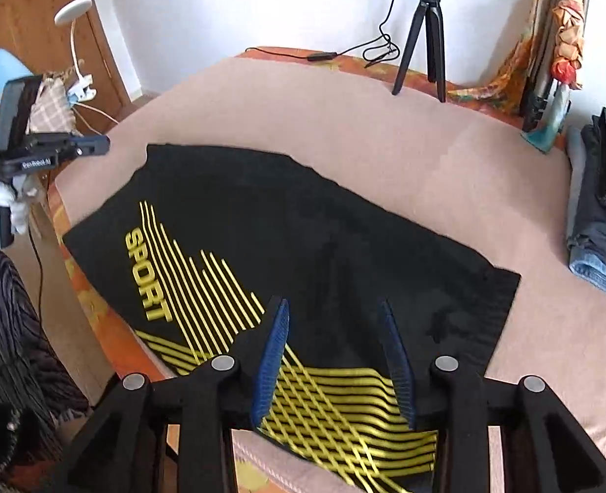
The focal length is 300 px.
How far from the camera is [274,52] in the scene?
2.131 feet

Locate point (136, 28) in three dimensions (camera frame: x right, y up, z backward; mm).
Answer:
(-913, 1102, -1083)

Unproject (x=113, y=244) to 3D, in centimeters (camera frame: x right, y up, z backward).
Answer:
(-23.3, 0.0, -31.6)

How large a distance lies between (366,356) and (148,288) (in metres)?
0.216

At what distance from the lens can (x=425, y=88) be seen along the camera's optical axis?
0.466 metres

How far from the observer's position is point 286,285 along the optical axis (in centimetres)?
25.3

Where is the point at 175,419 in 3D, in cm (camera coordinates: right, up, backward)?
(-3.6, -4.7, -6.8)

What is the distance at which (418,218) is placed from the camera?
0.954 ft

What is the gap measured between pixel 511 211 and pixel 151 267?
403 mm

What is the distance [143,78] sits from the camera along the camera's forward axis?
1.420 metres

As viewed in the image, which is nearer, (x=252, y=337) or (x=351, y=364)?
(x=252, y=337)

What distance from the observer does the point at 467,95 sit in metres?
0.425

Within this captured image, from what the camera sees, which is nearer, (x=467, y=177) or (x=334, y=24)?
(x=467, y=177)

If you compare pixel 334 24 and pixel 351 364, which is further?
pixel 334 24

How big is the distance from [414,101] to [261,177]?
0.316 meters

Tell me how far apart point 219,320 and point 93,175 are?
1.273 ft

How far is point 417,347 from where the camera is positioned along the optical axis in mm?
85

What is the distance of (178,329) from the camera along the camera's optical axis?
0.246 m

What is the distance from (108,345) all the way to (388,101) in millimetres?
538

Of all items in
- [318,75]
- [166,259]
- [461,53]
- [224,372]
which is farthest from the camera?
[318,75]

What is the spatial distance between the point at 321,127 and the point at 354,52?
0.274 m

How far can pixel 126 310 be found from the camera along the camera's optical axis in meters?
0.265

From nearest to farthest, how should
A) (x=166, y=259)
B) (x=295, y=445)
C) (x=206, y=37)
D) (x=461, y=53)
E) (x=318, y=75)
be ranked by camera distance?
(x=295, y=445), (x=166, y=259), (x=461, y=53), (x=318, y=75), (x=206, y=37)
